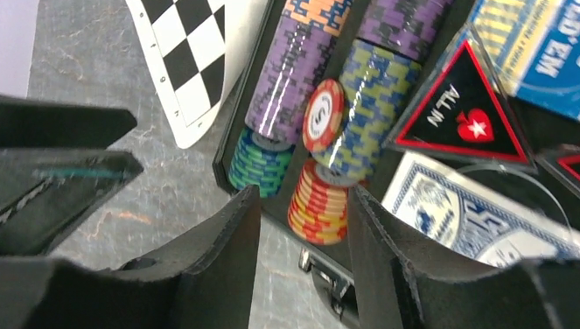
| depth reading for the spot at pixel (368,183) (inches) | 8.1 |
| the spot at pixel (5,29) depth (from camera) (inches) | 20.6 |
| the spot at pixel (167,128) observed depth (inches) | 14.6 |
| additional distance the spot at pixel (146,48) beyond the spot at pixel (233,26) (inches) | 4.6 |
